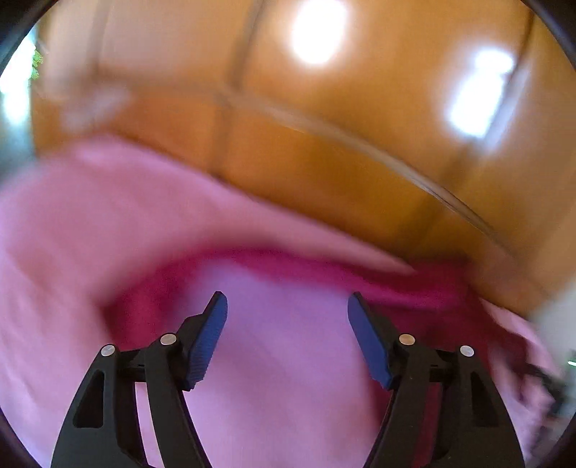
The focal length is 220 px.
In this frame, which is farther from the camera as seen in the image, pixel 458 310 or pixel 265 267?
pixel 458 310

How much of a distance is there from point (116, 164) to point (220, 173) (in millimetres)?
200

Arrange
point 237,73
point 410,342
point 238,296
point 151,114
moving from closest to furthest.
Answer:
1. point 410,342
2. point 238,296
3. point 237,73
4. point 151,114

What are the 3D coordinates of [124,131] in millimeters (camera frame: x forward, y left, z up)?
(348, 365, 241)

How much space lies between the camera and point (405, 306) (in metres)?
0.309

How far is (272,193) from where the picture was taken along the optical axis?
1.304 feet

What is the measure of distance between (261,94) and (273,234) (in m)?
0.221

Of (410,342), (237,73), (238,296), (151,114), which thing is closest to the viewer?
(410,342)

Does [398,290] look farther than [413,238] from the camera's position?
No

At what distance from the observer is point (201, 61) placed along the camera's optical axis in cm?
26.0

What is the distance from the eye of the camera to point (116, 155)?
29.3 centimetres

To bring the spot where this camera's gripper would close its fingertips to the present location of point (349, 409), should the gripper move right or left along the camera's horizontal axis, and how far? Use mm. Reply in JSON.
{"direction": "right", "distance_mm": 66}

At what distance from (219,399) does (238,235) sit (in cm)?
19.9

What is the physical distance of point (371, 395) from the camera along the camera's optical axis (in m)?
0.197

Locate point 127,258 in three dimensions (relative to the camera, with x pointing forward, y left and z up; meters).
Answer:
(0.203, 0.182, -0.020)

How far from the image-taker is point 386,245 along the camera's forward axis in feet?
1.427

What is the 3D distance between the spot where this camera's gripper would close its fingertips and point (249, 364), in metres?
0.106

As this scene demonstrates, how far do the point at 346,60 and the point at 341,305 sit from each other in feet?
1.138

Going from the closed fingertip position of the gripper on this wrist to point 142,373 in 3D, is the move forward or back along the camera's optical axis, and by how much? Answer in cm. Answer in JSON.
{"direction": "back", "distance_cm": 7.4}

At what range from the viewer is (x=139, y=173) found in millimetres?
291

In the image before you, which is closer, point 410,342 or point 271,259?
point 410,342

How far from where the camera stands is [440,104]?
0.792 ft

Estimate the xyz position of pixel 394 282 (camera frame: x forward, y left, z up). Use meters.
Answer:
(0.335, -0.175, -0.069)

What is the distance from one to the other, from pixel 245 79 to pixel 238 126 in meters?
0.083

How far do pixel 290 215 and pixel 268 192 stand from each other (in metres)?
0.071

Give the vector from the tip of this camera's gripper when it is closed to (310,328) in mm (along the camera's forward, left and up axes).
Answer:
(105, -24, -63)

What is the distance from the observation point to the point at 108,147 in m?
0.296
